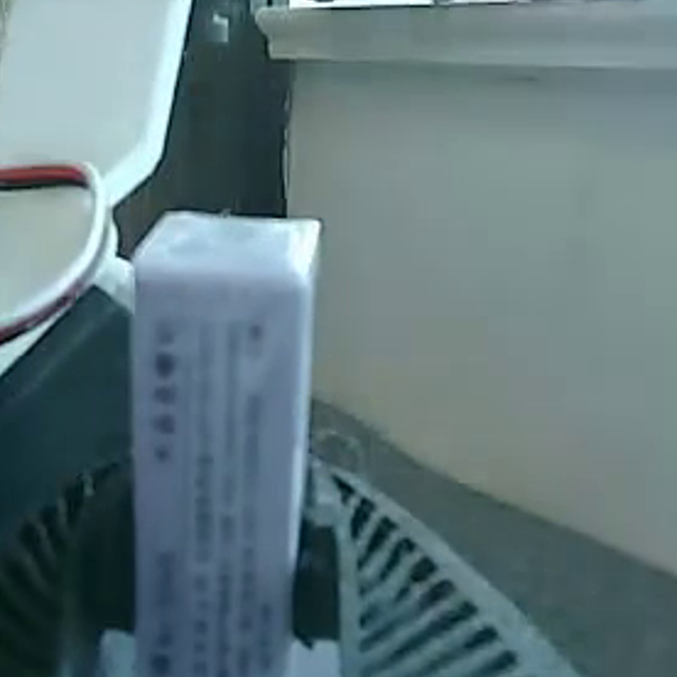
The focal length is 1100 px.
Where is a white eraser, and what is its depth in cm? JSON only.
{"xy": [221, 320], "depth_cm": 10.2}
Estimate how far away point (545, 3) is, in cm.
52.2
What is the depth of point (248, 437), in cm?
10.7
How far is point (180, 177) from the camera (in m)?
0.718
